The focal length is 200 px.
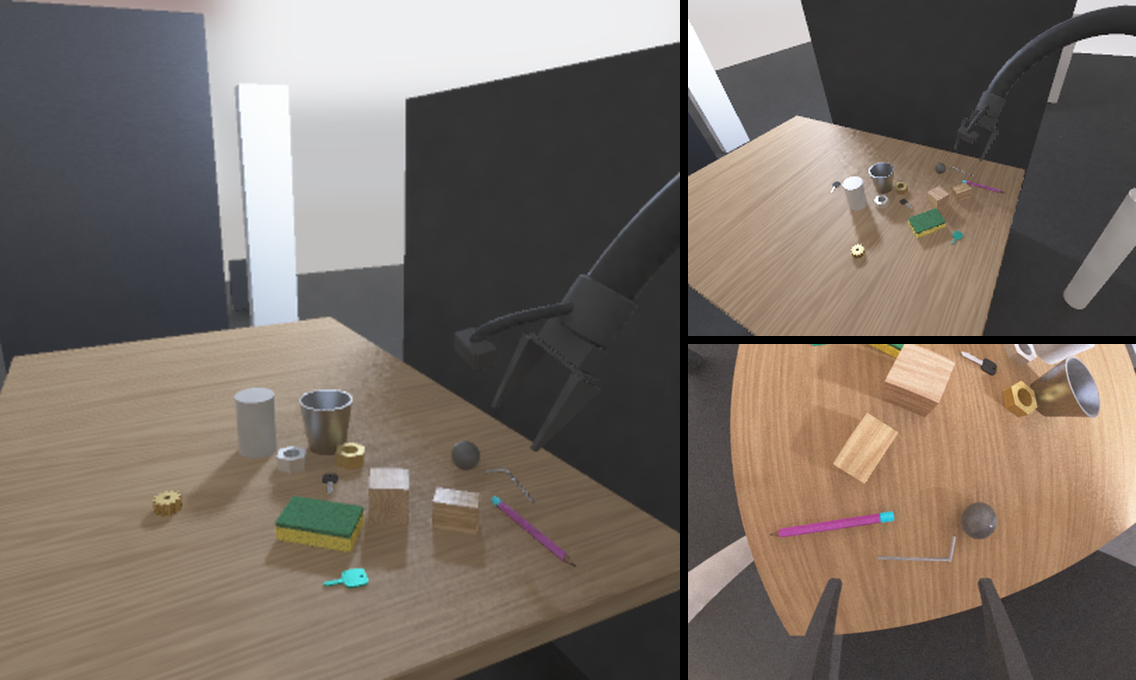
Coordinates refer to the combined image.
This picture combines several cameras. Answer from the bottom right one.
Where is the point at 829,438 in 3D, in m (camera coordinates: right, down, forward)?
(-0.081, -0.072, 0.177)

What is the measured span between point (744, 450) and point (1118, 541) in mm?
2747

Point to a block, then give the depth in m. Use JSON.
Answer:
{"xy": [865, 448], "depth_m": 0.153}

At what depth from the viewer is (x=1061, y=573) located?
1.972ft

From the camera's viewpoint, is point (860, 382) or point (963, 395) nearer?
point (860, 382)

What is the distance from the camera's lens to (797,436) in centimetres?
17.0

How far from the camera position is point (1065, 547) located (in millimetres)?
271

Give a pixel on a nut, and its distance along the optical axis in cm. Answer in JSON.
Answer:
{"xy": [1024, 396], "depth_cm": 19.6}

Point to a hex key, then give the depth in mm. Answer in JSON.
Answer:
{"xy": [923, 559], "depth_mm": 217}

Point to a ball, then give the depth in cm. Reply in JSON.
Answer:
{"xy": [978, 520], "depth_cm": 18.4}

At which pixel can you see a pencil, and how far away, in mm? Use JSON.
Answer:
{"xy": [835, 524], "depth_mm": 186}

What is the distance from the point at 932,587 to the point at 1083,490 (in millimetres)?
305

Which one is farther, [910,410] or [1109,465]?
[1109,465]

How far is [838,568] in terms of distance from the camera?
20.5cm

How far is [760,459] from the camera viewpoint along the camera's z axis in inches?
6.51

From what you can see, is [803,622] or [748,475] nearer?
[748,475]

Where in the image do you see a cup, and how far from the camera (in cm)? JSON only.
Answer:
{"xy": [1061, 393], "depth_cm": 15.0}

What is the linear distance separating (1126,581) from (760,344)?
3.690 ft

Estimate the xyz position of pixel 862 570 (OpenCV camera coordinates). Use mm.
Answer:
(-56, 65, 210)

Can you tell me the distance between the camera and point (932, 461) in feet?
0.66

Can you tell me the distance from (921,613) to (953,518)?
0.13m

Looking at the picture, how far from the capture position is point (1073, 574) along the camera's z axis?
56.6 centimetres

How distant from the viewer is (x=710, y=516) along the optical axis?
64.1 cm
